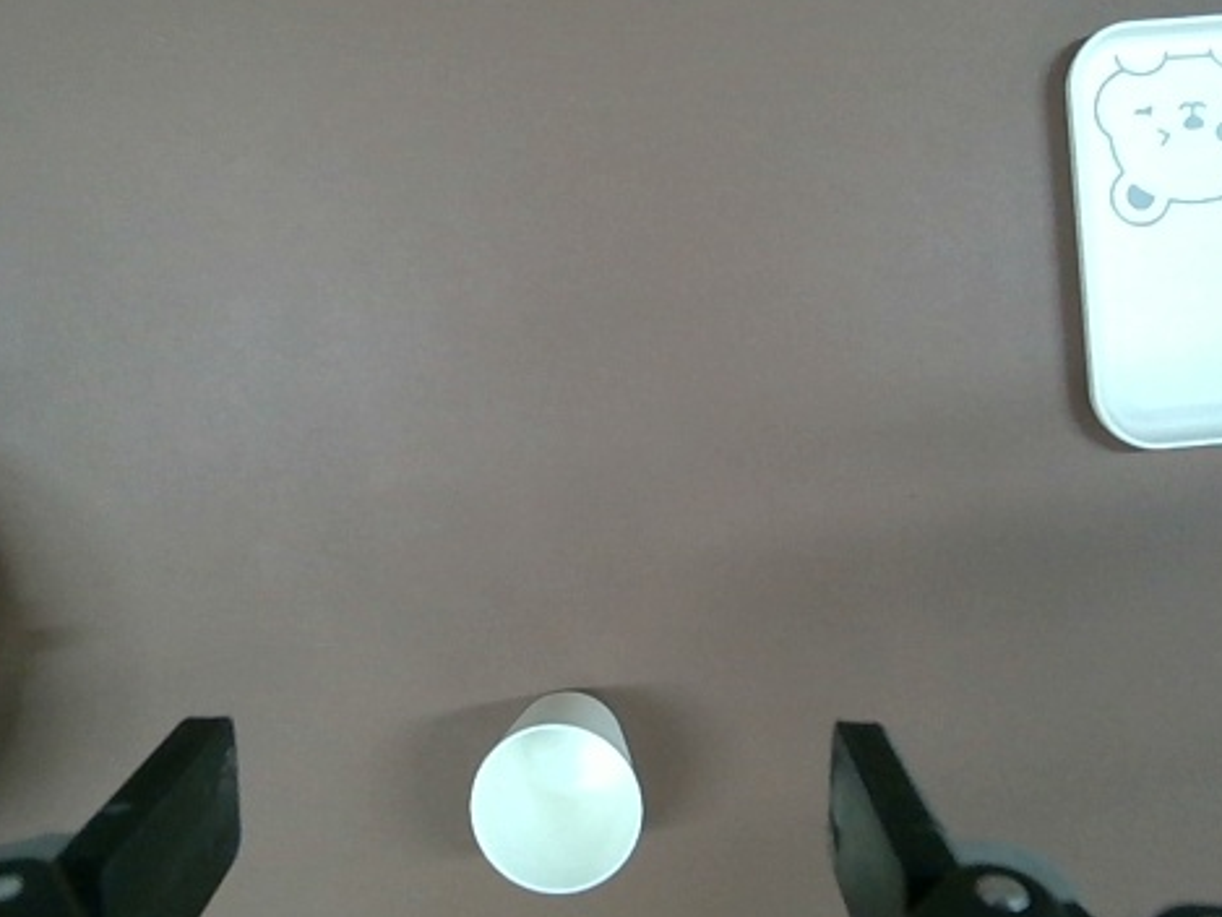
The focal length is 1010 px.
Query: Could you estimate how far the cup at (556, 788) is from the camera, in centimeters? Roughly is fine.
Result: 45 cm
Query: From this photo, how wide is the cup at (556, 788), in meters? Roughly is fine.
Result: 0.08 m
